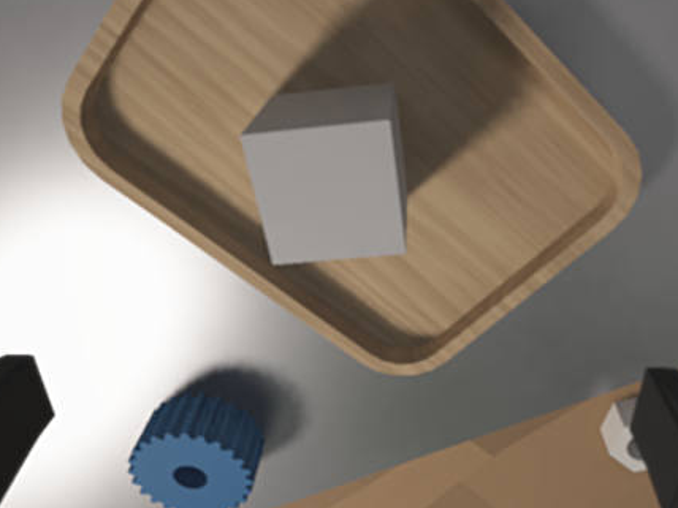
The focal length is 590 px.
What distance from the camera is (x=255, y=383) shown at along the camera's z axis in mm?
234

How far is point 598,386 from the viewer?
216 millimetres

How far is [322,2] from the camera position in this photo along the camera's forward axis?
15.9cm

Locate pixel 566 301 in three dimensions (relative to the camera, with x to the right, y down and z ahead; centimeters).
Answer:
(8.0, 1.7, 19.9)

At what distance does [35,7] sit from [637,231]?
19.0cm

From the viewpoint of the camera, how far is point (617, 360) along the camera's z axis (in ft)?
0.685

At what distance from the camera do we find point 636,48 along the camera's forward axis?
15.6 centimetres

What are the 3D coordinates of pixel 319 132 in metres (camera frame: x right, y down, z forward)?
(-0.004, -0.029, 0.139)

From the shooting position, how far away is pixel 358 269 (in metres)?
0.199

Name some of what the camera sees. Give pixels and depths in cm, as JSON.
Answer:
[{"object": "gear", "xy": [201, 445], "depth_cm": 22.3}, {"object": "cube", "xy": [330, 173], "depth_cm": 14.4}, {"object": "tray", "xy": [339, 22], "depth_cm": 16.1}]

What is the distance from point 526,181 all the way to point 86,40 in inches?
5.27

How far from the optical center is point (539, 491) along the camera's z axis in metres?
0.249

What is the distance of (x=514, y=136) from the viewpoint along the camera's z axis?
6.68 inches
